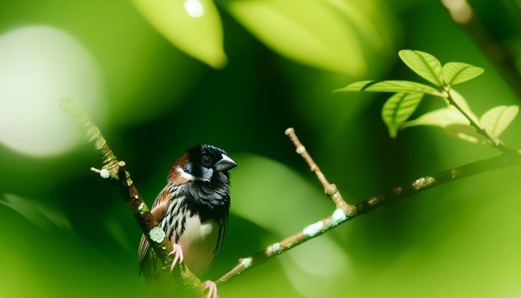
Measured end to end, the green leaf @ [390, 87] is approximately 7 centimeters.
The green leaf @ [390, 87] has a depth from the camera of 38 centimeters.
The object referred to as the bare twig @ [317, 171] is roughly 8 centimeters long.
